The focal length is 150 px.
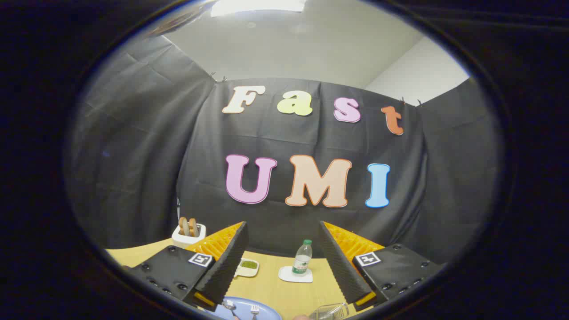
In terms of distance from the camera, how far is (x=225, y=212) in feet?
2.457

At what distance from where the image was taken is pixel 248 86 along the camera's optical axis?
3.308 ft

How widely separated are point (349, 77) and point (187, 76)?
1953mm

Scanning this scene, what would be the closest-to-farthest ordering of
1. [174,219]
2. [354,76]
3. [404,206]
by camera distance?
[404,206] → [174,219] → [354,76]

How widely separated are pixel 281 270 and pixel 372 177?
29.04 inches

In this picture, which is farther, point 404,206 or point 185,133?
point 185,133

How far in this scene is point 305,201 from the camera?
743mm

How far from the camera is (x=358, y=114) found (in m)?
0.871

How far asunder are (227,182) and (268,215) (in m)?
0.323

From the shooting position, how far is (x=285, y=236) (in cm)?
70.1

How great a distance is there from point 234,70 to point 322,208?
215.7 centimetres

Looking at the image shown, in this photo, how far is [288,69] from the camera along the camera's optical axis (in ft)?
4.970

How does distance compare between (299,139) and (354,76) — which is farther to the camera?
(354,76)

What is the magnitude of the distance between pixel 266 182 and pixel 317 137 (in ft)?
1.384

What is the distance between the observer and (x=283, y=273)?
1.474ft

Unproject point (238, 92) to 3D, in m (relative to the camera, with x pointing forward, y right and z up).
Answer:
(1.000, -0.410, 0.686)

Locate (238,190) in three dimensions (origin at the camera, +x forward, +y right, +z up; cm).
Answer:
(77.9, -28.0, -15.6)

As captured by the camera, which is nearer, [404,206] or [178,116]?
[404,206]

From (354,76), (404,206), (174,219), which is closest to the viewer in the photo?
(404,206)

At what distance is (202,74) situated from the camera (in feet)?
3.227

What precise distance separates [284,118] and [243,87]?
543mm

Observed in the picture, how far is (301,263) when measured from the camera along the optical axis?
1.406 feet

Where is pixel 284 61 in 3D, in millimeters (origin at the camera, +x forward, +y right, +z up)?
(1398, -45, 1542)
